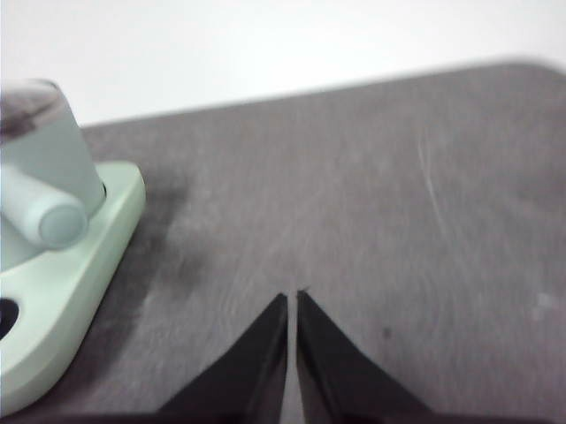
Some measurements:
**depth from camera for pixel [289, 66]**
~26.5 in

**Pixel [136, 26] is how far from pixel [289, 66]?**
~9.8 in

**what is distance of pixel [357, 162] to the camera**
~17.5 in

**What's the 3D distance pixel [451, 301] to pixel [484, 214]?**
~4.2 in

**I'm wondering how far pixel [357, 162] is from pixel [326, 328].**
~14.3 in

